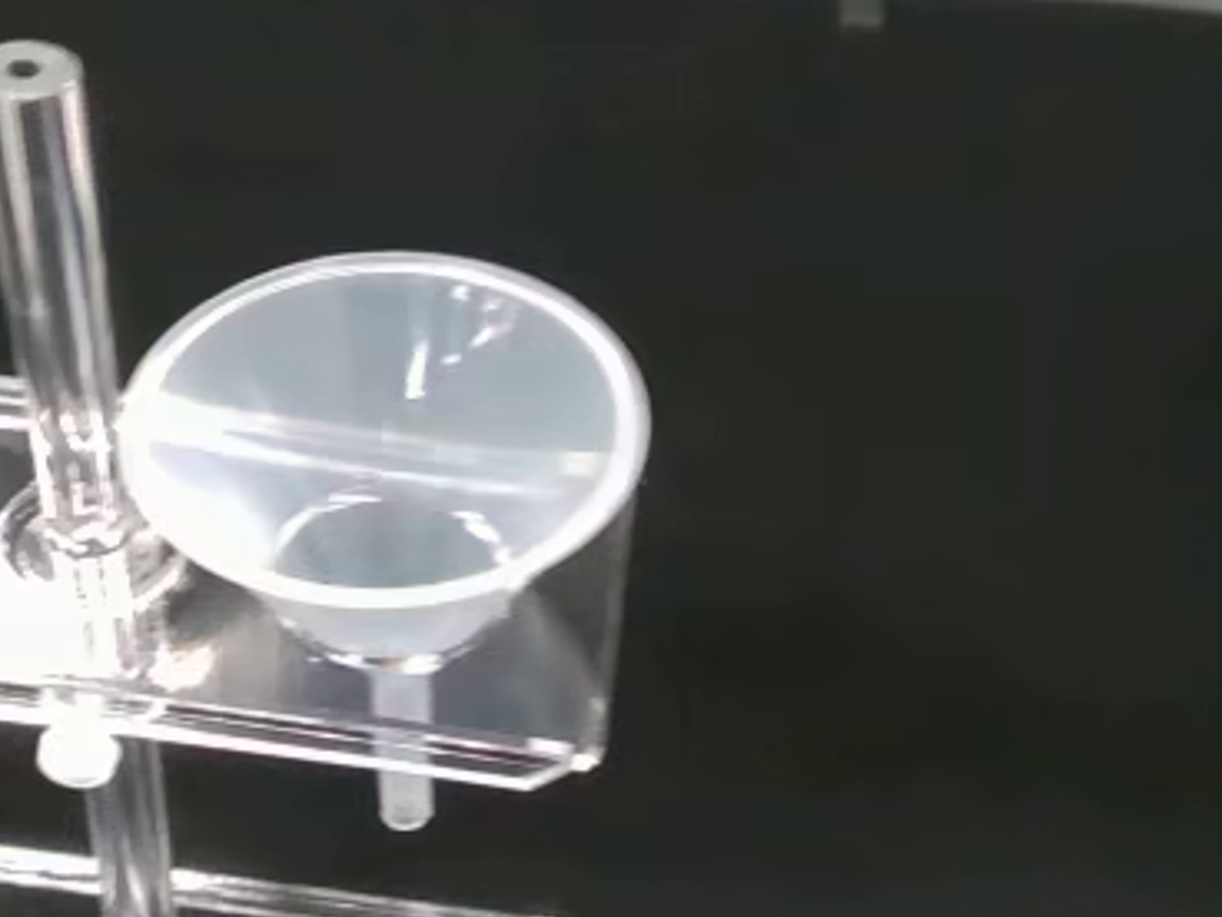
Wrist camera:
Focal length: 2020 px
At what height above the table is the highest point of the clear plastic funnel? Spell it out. twenty-three centimetres
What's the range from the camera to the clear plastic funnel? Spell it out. thirty-eight centimetres
